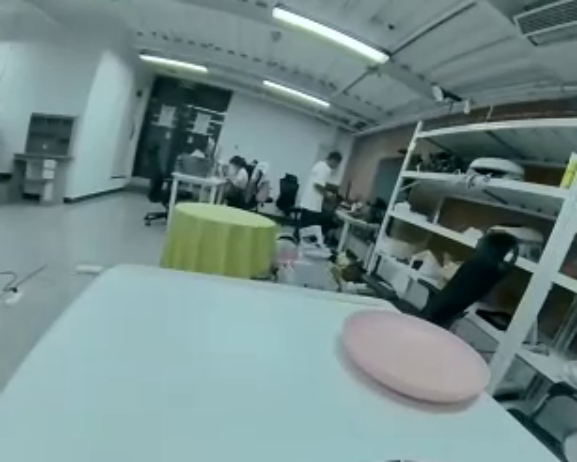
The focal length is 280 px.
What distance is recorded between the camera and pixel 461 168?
2.02m

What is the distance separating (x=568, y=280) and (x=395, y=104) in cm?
495.0

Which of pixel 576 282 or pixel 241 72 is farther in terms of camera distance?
pixel 241 72

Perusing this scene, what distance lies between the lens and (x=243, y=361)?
34.3 cm

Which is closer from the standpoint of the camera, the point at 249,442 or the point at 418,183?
the point at 249,442

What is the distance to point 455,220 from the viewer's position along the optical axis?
8.824 ft

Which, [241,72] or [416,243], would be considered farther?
[241,72]

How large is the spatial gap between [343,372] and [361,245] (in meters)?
4.92

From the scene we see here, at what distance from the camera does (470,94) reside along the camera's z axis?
9.725 feet

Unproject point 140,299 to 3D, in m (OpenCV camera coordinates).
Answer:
(-0.237, 0.094, 0.457)

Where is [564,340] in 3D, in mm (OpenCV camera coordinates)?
(1707, 614, 1125)

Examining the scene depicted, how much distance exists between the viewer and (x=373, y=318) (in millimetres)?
488

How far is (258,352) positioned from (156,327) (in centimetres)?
14.3

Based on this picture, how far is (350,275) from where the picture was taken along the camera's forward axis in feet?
8.93

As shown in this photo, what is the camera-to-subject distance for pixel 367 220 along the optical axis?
445.8 cm

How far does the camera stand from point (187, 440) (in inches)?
8.46

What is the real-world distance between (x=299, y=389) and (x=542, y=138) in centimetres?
212.3

